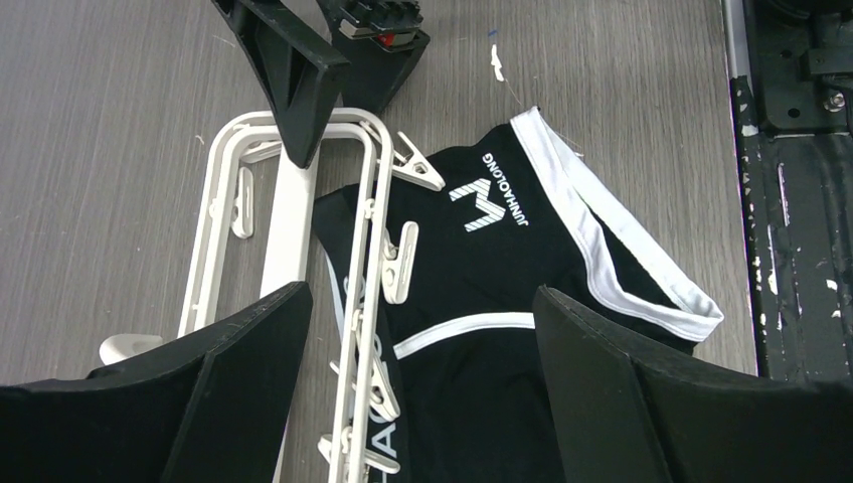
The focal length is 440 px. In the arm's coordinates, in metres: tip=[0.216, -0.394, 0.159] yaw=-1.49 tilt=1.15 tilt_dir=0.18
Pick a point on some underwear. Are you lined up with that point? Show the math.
Underwear: at (525, 223)
Where the gripper would land if lowered vertically: (469, 327)
Offset right in the image ≈ 0.038 m
Offset up in the image ≈ 0.066 m
Image right, in the arm's axes = (cos(yaw), sin(yaw)) = (cos(-1.49), sin(-1.49)) = (0.081, -0.997)
Image up, in the arm's axes = (-sin(yaw), cos(yaw)) = (0.997, 0.081)
Move = offset right × image right + offset up × image up = 0.038 × (0.081, -0.997) + 0.066 × (0.997, 0.081) = (0.069, -0.033) m
Goal = tip + move = (0.216, -0.394) + (0.069, -0.033) = (0.285, -0.427) m
Distance to move = √(0.069² + (-0.033)²) = 0.076 m
Lined up (within 0.02 m)? 0.076 ≥ 0.02, so no
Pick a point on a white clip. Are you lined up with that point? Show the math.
White clip: at (398, 256)
Where the gripper would land if lowered vertically: (469, 327)
Offset right in the image ≈ -0.043 m
Offset up in the image ≈ 0.046 m
Image right, in the arm's axes = (cos(yaw), sin(yaw)) = (cos(-1.49), sin(-1.49)) = (0.081, -0.997)
Image up, in the arm's axes = (-sin(yaw), cos(yaw)) = (0.997, 0.081)
Move = offset right × image right + offset up × image up = -0.043 × (0.081, -0.997) + 0.046 × (0.997, 0.081) = (0.042, 0.047) m
Goal = tip + move = (0.216, -0.394) + (0.042, 0.047) = (0.258, -0.347) m
Distance to move = √(0.042² + 0.047²) = 0.063 m
Lined up (within 0.02 m)? 0.063 ≥ 0.02, so no
